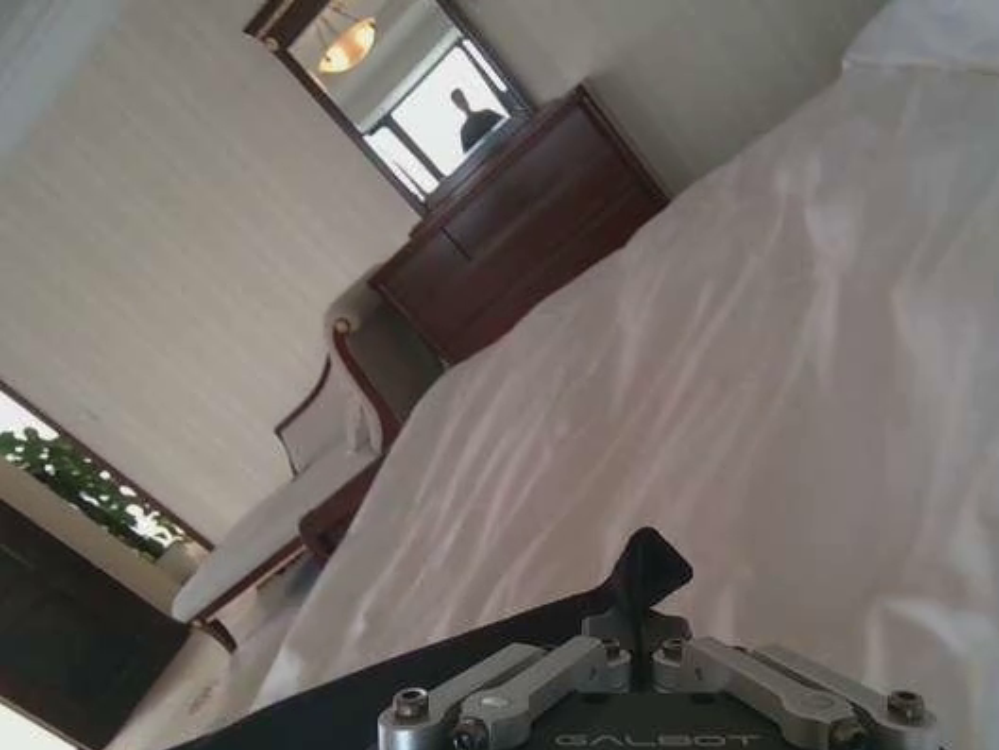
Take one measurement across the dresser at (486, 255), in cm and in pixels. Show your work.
Real size: about 111.2 cm
Opposite edges: (409, 320), (623, 142)
Apparent size = sqrt((623 - 409)^2 + (320 - 142)^2) = 278 px
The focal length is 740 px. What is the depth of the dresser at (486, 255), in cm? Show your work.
Depth = focal length * real size / apparent size = 740 * 111.2 / 278 = 296.0 cm
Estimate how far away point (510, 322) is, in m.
3.043
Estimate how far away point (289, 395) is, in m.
3.785
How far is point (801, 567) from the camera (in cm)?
46.3
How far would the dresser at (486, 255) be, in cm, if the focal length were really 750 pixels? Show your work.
Depth = focal length * real size / apparent size = 750 * 111.2 / 278 = 300.0 cm
